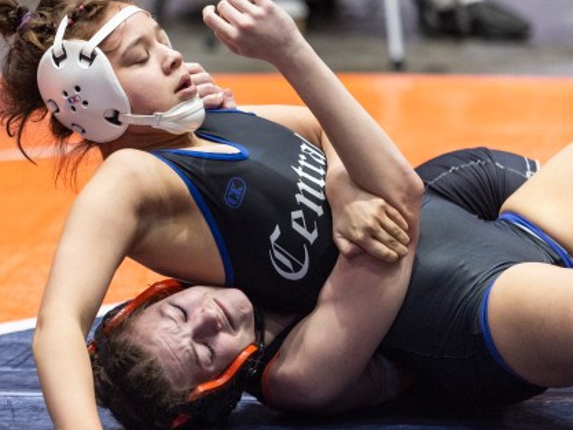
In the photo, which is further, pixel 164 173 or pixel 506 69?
pixel 506 69

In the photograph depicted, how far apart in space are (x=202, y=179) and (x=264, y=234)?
149mm

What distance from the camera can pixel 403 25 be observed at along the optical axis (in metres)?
15.6

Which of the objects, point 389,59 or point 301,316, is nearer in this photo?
point 301,316

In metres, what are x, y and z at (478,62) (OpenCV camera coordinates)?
(0.89, -0.71, 13.68)

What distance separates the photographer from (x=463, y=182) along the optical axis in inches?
234

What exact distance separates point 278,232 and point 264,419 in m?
0.36

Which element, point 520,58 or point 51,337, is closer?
point 51,337

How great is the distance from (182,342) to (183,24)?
1059 centimetres

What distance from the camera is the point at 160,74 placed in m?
5.25

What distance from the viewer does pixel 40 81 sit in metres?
5.28

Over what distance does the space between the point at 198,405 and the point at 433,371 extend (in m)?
0.48

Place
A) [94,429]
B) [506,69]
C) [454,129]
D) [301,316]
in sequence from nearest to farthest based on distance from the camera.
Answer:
[94,429] < [301,316] < [454,129] < [506,69]

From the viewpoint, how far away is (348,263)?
5.21 m

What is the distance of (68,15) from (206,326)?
2.15 ft

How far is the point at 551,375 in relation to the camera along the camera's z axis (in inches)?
194

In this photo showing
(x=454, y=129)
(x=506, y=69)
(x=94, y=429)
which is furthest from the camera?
(x=506, y=69)

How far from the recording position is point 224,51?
1427 centimetres

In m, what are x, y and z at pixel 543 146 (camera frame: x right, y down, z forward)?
(0.85, -0.23, 9.71)

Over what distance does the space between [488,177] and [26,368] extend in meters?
1.02

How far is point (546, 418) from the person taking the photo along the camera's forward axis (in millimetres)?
5286

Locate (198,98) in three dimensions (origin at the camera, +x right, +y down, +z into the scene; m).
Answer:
(-0.16, -0.21, 5.34)

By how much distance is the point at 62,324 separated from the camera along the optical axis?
15.3 feet
